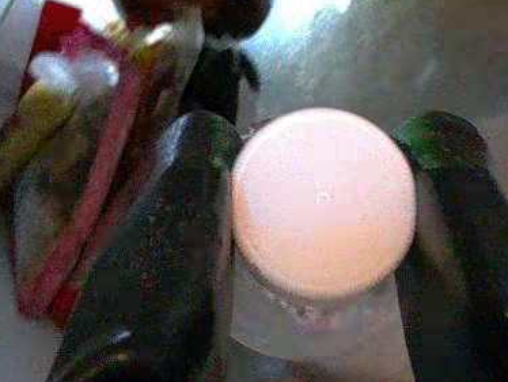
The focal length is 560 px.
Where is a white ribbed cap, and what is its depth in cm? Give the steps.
Pixel: (322, 181)
Endpoints: (324, 109), (324, 298)
Span in pixels = 298 - 109 = 189 px
Real span ≈ 2.8 cm
Depth = focal length * real span / span in pixels = 560 * 2.8 / 189 = 8.3 cm
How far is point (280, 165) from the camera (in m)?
0.084
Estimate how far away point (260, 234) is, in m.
0.081
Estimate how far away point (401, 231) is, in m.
0.080
